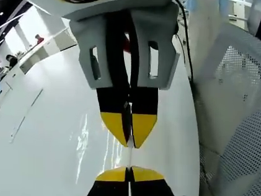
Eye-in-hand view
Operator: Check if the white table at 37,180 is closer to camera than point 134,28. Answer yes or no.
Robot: No
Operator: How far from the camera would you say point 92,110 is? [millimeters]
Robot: The camera is 314mm from point 92,110.
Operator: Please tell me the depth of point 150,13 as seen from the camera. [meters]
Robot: It's about 0.077m away.
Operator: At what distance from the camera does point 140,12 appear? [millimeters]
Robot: 78mm, roughly.
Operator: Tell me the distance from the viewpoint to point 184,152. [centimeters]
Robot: Approximately 18.7cm.
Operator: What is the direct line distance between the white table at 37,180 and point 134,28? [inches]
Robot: roughly 13.8in
